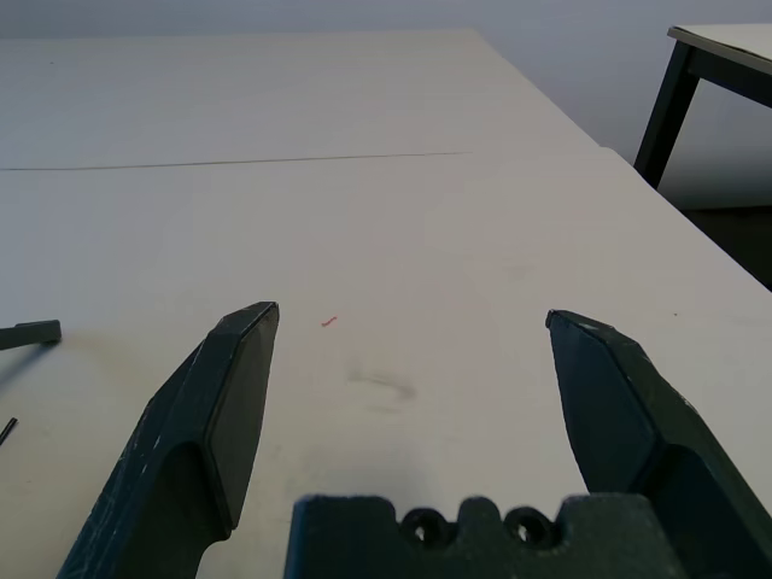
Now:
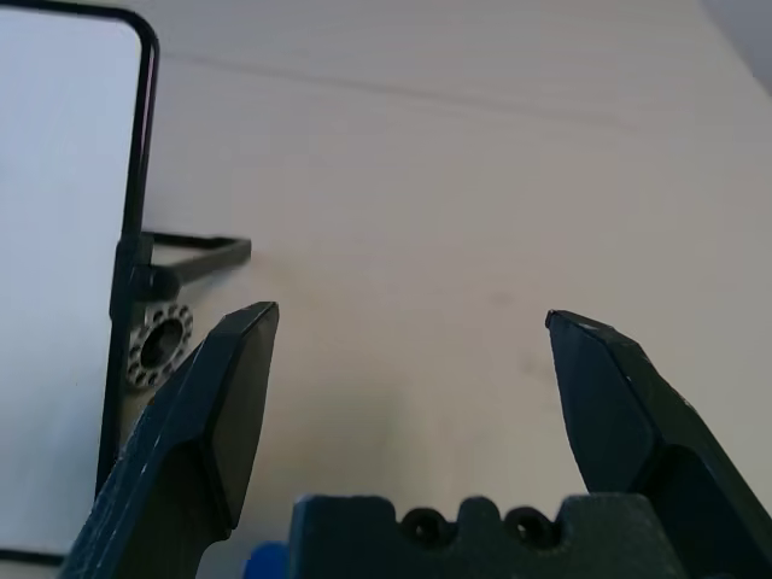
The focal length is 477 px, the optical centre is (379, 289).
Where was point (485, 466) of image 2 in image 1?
[321, 458]
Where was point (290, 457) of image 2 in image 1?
hidden
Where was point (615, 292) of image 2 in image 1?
[448, 273]
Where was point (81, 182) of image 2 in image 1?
out of view
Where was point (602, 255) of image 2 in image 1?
[435, 244]
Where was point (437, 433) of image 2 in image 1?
[271, 438]
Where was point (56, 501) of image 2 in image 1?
out of view
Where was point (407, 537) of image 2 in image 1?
on the gripper
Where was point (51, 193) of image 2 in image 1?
out of view
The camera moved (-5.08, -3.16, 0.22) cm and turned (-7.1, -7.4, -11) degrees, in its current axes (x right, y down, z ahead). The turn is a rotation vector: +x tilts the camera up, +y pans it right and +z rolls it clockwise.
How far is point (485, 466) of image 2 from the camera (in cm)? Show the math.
In image 1: (321, 458)
Lens distortion: small
Without the rotation = (321, 458) rotated by (7.1, 7.4, 11) degrees = (359, 385)
Shift in x = 359 - 485 = -126 px
Pixels from centre = 359 - 379 = -20 px
Depth = (focal length * move right - pixels from centre * move ahead) / shift = (477 * (-5.08) - (-20) * 0.22) / (-126) = (-2423.16 - (-4.4)) / (-126) = -2418.76 / (-126) = 19.2 cm
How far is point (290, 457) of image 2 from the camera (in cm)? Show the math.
In image 1: hidden, so can't triangulate
Depth by eye: about 19.2 cm
